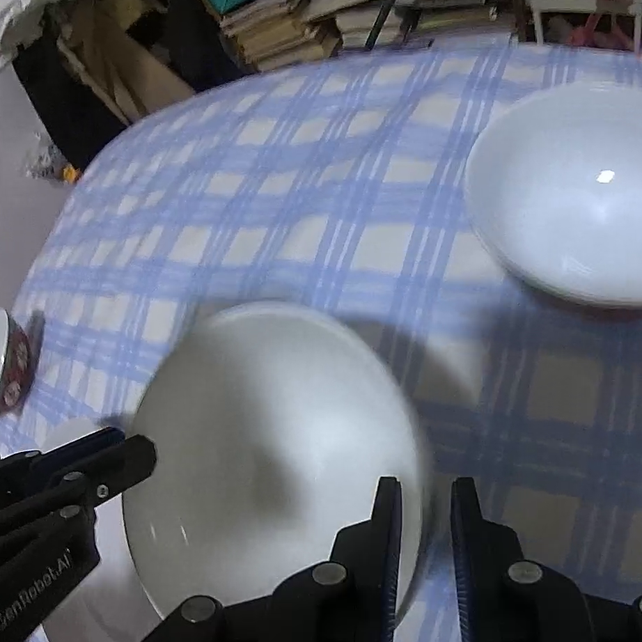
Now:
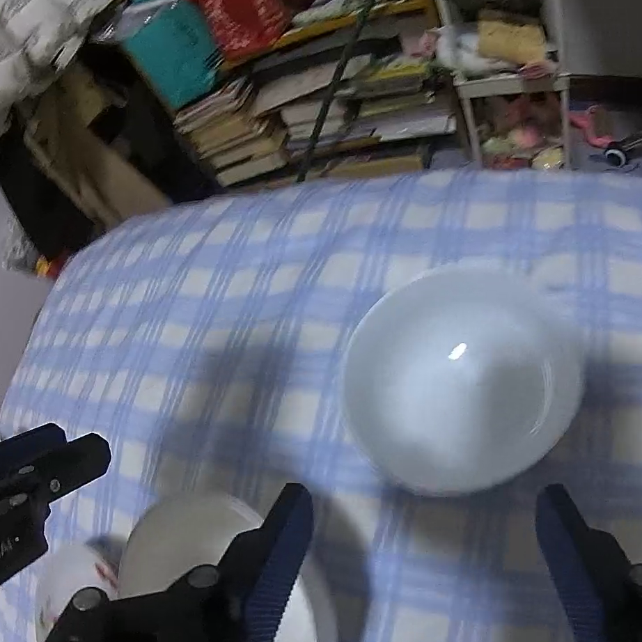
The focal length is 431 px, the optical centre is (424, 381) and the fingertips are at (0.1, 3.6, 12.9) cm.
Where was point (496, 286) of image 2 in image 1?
[641, 111]
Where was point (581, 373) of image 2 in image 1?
out of view
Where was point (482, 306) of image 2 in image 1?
[630, 136]
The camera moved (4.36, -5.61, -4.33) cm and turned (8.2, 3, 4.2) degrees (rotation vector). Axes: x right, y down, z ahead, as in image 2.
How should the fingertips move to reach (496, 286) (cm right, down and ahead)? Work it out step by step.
In image 1: (641, 111)
Lens distortion: too large to triangulate
Depth ≈ 20.8 cm
Right of the camera ≈ 3.6 cm
Down from the camera ≈ -4.7 cm
Offset = (right, down, depth) − fingertips = (3.6, -4.7, 20.8) − (0.1, 3.6, 12.9) = (3.5, -8.3, 7.9) cm
Is that point where the fingertips would close? no
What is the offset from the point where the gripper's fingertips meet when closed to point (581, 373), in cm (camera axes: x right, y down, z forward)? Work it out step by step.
In image 1: out of view, so can't triangulate
Depth ≈ 17.5 cm
Right of the camera ≈ 6.7 cm
Down from the camera ≈ -0.3 cm
Offset = (right, down, depth) − fingertips = (6.7, -0.3, 17.5) − (0.1, 3.6, 12.9) = (6.6, -3.9, 4.6) cm
Is that point where the fingertips would close? no
